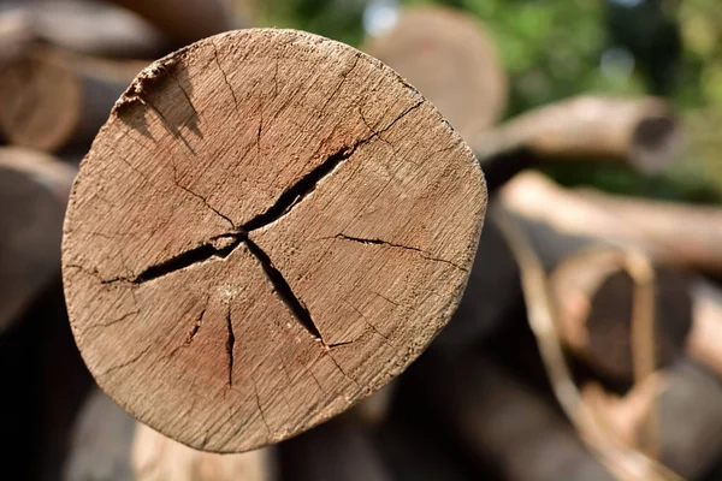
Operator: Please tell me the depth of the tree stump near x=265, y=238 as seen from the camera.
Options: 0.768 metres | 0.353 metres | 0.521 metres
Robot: 0.521 metres
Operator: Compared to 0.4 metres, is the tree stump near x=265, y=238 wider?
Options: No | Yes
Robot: No
